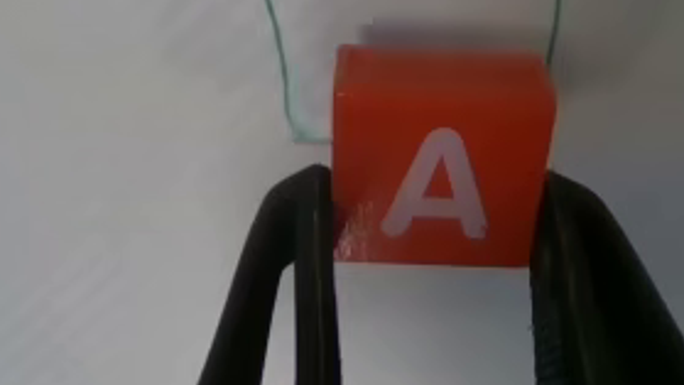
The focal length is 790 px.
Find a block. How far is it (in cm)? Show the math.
Location: (447, 111)
Opposite edges: (332, 153), (545, 160)
Apparent size = √((545 − 332)² + (160 − 153)²) = 213 px
Actual size ≈ 3.0 cm
Distance = focal length × actual size ÷ apparent size = 790 × 3.0 ÷ 213 = 11.1 cm
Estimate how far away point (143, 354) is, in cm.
17.0
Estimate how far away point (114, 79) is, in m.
0.135
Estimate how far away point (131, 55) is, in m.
0.132
